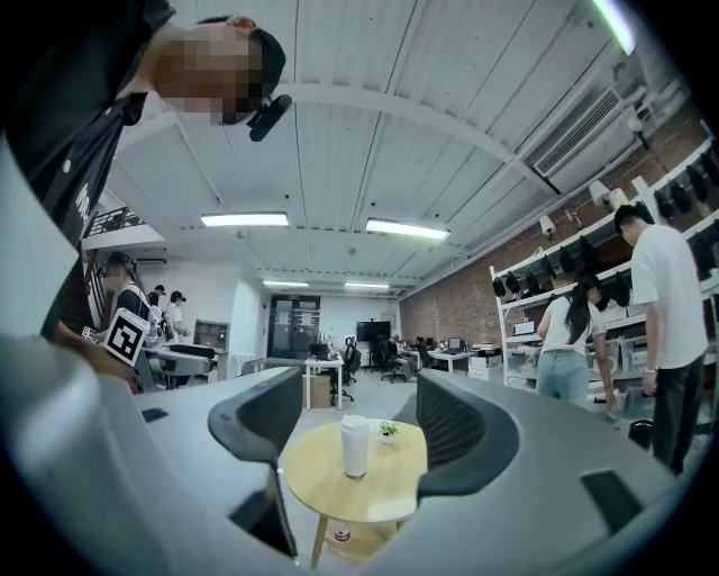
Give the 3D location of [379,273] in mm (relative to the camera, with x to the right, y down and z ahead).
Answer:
(750, -322, 5215)

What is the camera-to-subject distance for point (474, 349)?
2562 millimetres

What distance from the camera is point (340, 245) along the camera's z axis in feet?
11.865

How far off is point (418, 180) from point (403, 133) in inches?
27.56

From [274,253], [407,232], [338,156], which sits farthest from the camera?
[274,253]

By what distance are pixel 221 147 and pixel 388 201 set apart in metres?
2.271

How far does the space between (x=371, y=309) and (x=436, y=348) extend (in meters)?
2.798

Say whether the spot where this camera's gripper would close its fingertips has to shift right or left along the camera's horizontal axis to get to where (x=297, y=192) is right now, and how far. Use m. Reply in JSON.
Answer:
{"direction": "left", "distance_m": 0.798}

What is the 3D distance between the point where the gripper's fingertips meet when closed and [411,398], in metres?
1.312

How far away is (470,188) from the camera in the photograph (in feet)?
6.439

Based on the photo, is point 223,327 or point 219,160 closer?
point 219,160

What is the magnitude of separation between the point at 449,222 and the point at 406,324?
14.160ft

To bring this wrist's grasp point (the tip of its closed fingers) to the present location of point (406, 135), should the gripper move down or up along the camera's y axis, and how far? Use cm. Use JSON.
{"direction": "up", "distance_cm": 158.8}

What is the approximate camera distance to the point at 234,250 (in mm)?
3591

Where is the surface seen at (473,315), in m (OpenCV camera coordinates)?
(2.550, 0.671, 3.209)

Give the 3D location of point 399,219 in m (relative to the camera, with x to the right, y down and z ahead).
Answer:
(0.761, -1.100, 2.763)

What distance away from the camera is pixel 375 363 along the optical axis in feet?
19.650

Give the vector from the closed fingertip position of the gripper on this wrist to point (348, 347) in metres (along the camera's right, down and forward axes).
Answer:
(-0.111, 1.184, 3.142)

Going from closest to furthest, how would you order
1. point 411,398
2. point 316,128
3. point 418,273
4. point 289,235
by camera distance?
point 411,398, point 316,128, point 289,235, point 418,273

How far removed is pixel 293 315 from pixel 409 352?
159.21 inches

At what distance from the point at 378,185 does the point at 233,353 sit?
4684 mm

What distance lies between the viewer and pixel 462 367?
3.260m

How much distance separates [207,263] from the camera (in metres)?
3.750

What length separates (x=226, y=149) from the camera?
4.397 feet

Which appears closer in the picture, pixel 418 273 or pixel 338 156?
pixel 338 156

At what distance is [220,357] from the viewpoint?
3.071 meters

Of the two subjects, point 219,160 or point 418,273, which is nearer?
point 219,160
